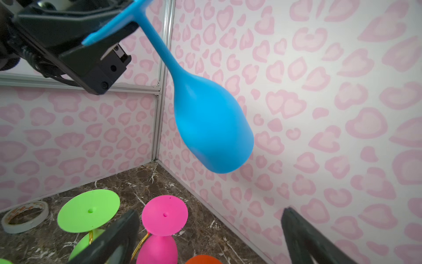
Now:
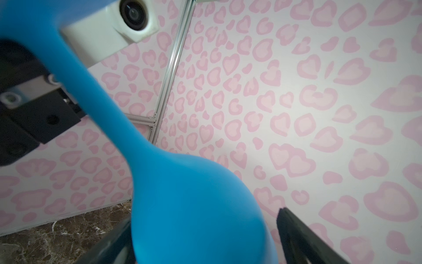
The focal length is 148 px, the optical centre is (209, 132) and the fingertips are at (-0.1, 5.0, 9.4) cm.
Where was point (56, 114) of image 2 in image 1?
[114, 64]
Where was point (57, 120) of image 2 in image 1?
[115, 68]
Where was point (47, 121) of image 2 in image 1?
[111, 69]
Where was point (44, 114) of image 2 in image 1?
[109, 65]
